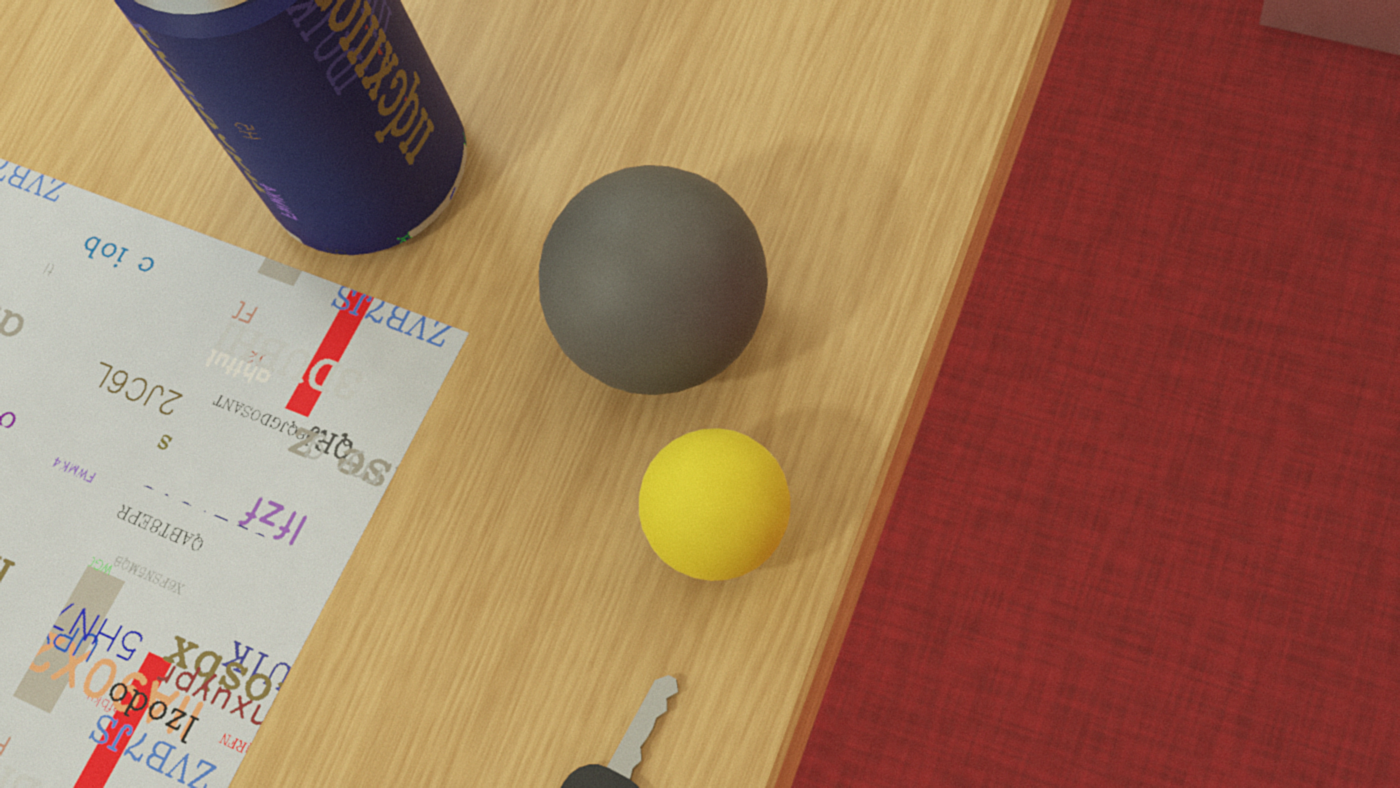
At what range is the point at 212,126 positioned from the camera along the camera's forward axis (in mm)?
542

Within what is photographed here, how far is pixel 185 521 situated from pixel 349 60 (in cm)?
15.6

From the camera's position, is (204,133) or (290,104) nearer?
(290,104)

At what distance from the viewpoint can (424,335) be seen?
0.59 m

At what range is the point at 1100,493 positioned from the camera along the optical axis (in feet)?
4.91

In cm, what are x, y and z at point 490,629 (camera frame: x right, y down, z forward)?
(-6.1, 6.9, 54.9)

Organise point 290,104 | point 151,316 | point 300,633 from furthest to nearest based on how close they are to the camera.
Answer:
point 151,316 > point 300,633 > point 290,104

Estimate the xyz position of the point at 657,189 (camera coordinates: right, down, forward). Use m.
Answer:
(-0.012, -0.057, 0.525)

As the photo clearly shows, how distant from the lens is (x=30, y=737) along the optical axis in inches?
21.93

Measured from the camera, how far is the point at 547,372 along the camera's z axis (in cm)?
57.9

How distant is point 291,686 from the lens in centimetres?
55.1

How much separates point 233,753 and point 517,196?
0.19 metres

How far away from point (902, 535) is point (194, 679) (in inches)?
39.45

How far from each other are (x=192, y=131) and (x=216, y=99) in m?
0.12

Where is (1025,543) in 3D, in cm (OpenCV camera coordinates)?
(25.8, 11.8, 149.1)

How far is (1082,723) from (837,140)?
0.93 m

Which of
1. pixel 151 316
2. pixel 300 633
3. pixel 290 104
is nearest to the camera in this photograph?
pixel 290 104

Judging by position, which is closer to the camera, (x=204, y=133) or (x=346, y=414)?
(x=346, y=414)

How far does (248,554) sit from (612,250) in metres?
0.15

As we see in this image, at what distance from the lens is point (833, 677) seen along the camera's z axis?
147.1 cm

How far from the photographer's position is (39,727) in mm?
558

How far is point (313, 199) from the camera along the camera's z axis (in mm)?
566

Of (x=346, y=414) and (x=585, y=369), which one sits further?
(x=346, y=414)
